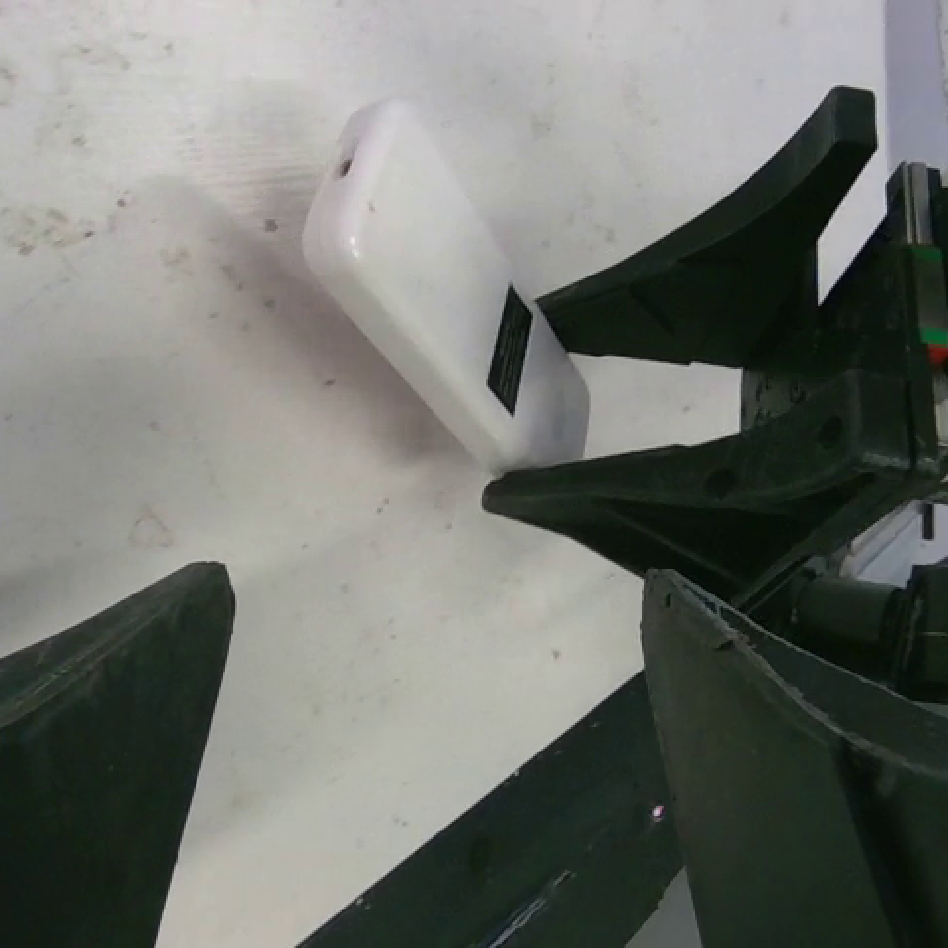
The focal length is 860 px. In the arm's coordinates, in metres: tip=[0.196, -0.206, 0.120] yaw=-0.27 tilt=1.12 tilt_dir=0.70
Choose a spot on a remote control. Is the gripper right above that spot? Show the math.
Remote control: at (439, 305)
Spot straight below the gripper: (123, 532)
Offset right in the picture ≈ 0.051 m
Offset up in the picture ≈ 0.059 m
Picture right, in the arm's axes = (cos(yaw), sin(yaw)) = (cos(-0.27), sin(-0.27)) = (0.964, -0.267)
Picture up, in the arm's axes = (-sin(yaw), cos(yaw)) = (0.267, 0.964)
Move = offset right × picture right + offset up × picture up = 0.051 × (0.964, -0.267) + 0.059 × (0.267, 0.964) = (0.065, 0.043) m
Target = tip + move = (0.196, -0.206) + (0.065, 0.043) = (0.261, -0.163) m
Length of the move = √(0.065² + 0.043²) = 0.078 m
Lined up (within 0.02 m)? 0.078 ≥ 0.02, so no
